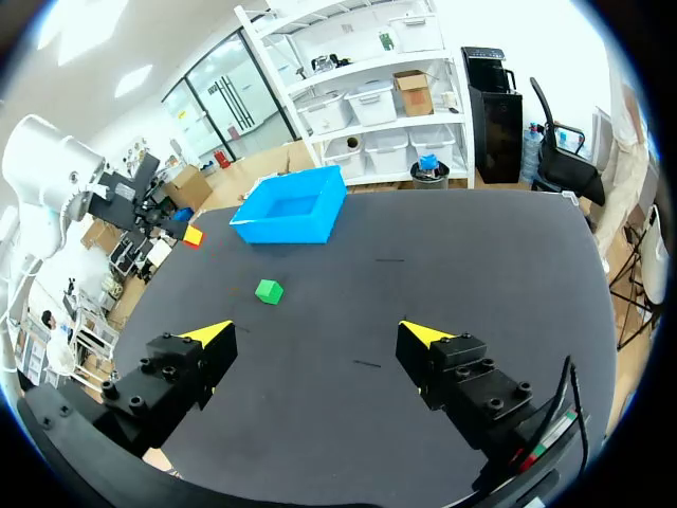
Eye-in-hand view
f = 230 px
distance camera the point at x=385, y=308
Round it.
11 inches.
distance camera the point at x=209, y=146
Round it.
148 inches.
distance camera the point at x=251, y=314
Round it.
14 inches.
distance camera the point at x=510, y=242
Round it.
10 inches.
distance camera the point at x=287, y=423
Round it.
9 inches.
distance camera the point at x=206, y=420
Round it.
9 inches.
